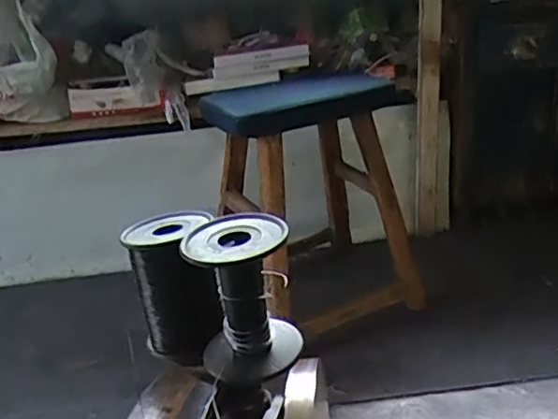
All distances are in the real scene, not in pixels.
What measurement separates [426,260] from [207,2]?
31.60 inches

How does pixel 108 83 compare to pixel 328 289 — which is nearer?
pixel 108 83

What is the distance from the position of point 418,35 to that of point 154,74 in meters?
0.54

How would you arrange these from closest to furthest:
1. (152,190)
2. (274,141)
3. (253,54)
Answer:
(274,141) → (253,54) → (152,190)

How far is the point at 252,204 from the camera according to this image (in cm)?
118.1

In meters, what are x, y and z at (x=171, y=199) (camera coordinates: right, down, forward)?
(-0.246, -0.023, 1.375)

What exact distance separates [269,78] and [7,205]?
0.65 meters

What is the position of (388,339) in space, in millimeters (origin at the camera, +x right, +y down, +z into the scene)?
(203, 243, 1113)

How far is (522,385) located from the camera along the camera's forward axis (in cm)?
101.4

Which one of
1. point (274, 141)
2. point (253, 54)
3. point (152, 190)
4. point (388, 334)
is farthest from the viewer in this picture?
point (152, 190)

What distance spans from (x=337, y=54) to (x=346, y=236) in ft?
1.36

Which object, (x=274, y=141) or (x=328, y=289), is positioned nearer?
(x=274, y=141)

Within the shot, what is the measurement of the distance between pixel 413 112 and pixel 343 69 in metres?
0.17

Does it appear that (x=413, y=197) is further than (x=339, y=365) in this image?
Yes

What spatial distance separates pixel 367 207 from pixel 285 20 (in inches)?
17.60

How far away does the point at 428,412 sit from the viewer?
988 mm

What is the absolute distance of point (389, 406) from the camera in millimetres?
1009

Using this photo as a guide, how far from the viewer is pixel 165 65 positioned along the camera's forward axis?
1.26m

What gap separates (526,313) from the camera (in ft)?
4.72

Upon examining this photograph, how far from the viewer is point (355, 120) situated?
3.484 feet

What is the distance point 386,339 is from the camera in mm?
1115

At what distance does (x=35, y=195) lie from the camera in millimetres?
1348

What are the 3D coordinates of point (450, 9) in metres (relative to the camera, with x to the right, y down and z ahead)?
(0.294, -0.342, 1.024)
